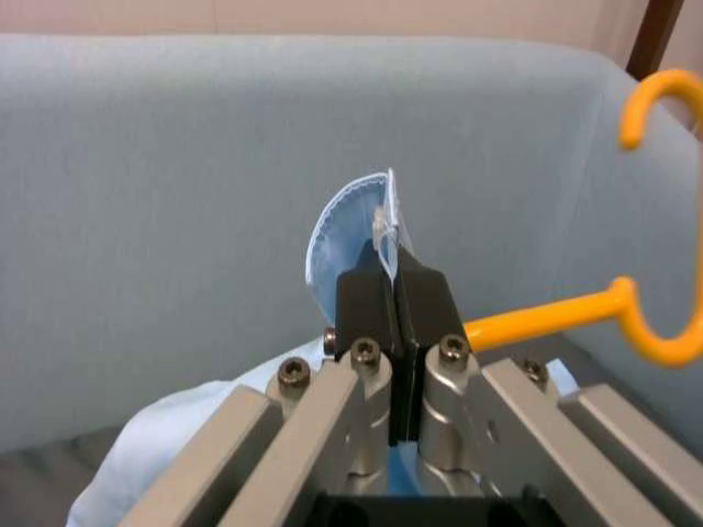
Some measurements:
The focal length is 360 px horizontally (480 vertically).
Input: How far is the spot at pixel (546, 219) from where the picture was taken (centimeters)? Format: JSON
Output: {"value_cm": 64.3}
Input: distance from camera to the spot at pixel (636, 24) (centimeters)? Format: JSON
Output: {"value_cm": 72.1}
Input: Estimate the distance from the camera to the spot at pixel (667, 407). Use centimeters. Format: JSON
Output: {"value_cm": 54.1}
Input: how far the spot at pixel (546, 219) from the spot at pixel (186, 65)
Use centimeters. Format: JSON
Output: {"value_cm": 60.3}
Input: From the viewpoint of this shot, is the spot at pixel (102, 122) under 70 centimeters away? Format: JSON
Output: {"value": true}
